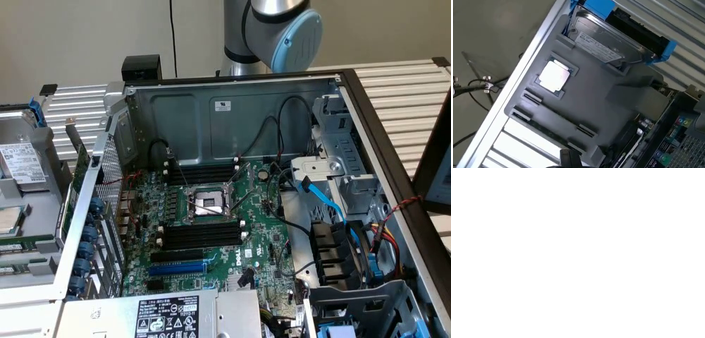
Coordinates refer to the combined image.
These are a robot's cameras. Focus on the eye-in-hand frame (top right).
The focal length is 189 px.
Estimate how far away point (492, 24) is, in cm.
120.1
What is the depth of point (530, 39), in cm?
120.1
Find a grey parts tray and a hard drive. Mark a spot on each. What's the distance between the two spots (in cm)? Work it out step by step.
Grey parts tray: pixel (616, 79), depth ≈ 33.5 cm
Hard drive: pixel (602, 46), depth ≈ 24.1 cm
Gap in the image plane ≈ 6.4 cm
Depth gap = 33.5 - 24.1 = 9.4 cm
Distance = √(gap in the image plane² + depth gap²) = √(6.4² + 9.4²) = 11.4 cm
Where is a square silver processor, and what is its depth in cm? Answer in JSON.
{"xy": [554, 75], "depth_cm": 32.0}
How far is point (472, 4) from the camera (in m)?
1.202
